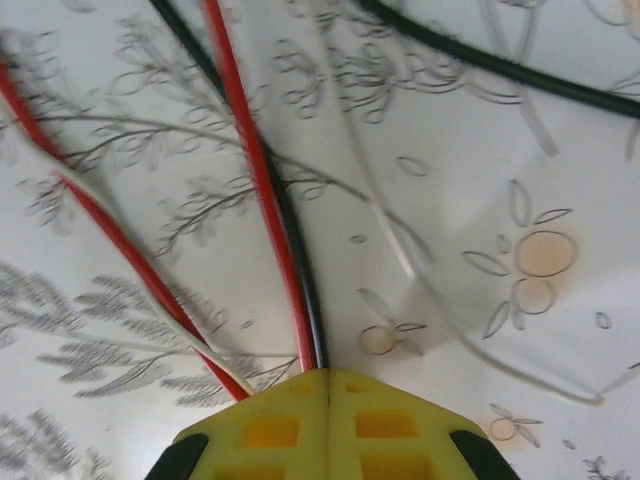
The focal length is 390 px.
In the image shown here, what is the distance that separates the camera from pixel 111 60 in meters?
0.082

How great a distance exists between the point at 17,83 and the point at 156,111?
0.031m

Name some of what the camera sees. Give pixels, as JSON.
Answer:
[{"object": "thin black wire", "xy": [191, 45]}, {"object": "thin red wire", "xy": [262, 191]}]

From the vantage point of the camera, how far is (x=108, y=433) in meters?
0.107

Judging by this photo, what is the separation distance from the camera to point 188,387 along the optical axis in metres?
0.101

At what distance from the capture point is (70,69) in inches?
3.27

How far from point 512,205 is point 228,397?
8.3cm

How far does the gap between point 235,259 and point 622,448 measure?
10.7 centimetres

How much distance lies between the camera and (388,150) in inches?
3.25

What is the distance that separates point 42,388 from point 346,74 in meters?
0.113

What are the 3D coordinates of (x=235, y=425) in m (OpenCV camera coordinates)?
(-0.015, 0.032, 0.067)

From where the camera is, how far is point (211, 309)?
0.095 metres

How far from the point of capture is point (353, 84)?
0.262 feet

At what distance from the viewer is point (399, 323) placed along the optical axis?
9.2cm

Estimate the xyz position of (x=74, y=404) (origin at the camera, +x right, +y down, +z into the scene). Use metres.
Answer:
(-0.068, 0.045, 0.106)

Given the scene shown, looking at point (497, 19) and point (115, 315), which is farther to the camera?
point (115, 315)

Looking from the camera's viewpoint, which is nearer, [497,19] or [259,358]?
[497,19]
